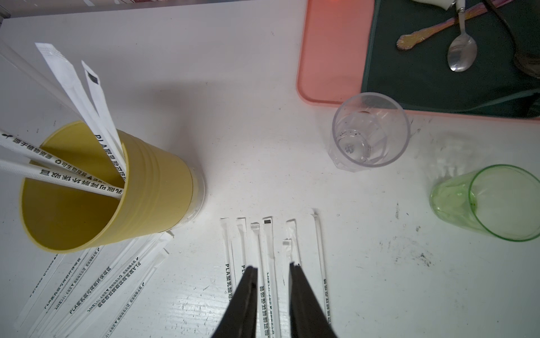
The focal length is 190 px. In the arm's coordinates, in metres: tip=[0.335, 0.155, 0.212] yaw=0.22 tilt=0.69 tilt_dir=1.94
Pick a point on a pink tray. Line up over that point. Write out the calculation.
Pink tray: pixel (330, 58)
Spot straight below the gripper: (287, 232)
Offset right in the picture ~ 0.078 m
Offset up in the picture ~ 0.275 m
Picture right, in the arm's axes = (cos(yaw), sin(yaw)) = (cos(0.22), sin(0.22)) = (0.976, 0.218)
Picture up, in the arm's axes = (-sin(yaw), cos(yaw)) = (-0.218, 0.976)
Move = offset right * picture right + offset up * picture up = 0.078 * (0.976, 0.218) + 0.275 * (-0.218, 0.976) = (0.016, 0.285) m
New position = tip + move = (0.335, 0.155) + (0.016, 0.285) = (0.351, 0.440) m
Length of the move = sqrt(0.016**2 + 0.285**2) = 0.285 m
Already lined up (within 0.02 m)? 0.285 >= 0.02, so no
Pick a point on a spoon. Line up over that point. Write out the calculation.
Spoon: pixel (461, 56)
Spot straight below the gripper: (287, 232)
Offset right in the picture ~ 0.273 m
Offset up in the picture ~ 0.254 m
Picture right, in the arm's axes = (cos(yaw), sin(yaw)) = (cos(0.22), sin(0.22)) = (0.976, 0.218)
Picture up, in the arm's axes = (-sin(yaw), cos(yaw)) = (-0.218, 0.976)
Move = offset right * picture right + offset up * picture up = 0.273 * (0.976, 0.218) + 0.254 * (-0.218, 0.976) = (0.211, 0.307) m
New position = tip + move = (0.335, 0.155) + (0.211, 0.307) = (0.546, 0.462) m
Length of the move = sqrt(0.211**2 + 0.307**2) = 0.373 m
Already lined up (within 0.02 m)? 0.373 >= 0.02, so no
